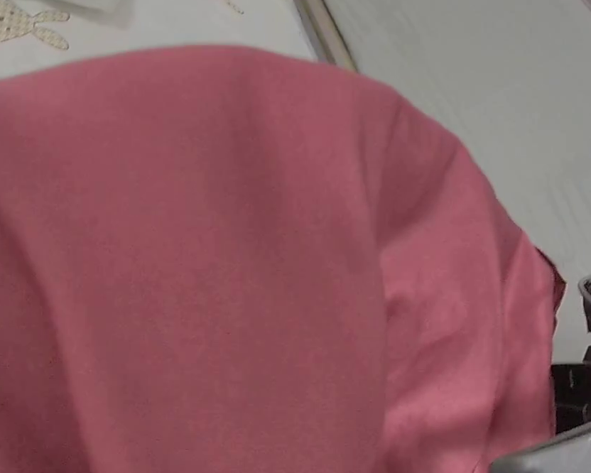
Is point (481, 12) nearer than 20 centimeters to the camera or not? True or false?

false

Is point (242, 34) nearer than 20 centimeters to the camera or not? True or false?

false

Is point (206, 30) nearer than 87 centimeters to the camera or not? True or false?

true

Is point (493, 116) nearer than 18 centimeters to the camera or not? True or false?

false

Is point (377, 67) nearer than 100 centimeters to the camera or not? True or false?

true

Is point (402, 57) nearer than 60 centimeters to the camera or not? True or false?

true

